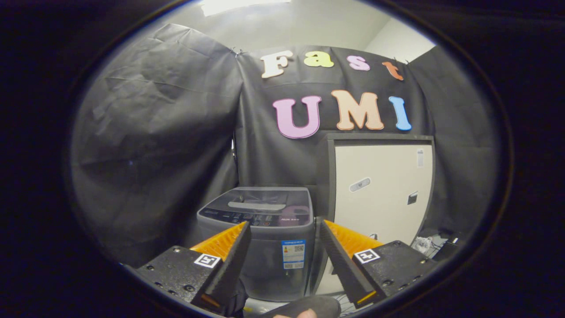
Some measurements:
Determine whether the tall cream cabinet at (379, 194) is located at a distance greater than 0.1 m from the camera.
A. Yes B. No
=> A
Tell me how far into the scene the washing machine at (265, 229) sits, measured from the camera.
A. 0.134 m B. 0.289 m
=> B
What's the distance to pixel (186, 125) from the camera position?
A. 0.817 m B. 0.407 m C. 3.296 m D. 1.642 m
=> B
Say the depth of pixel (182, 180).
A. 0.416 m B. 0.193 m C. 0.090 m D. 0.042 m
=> A
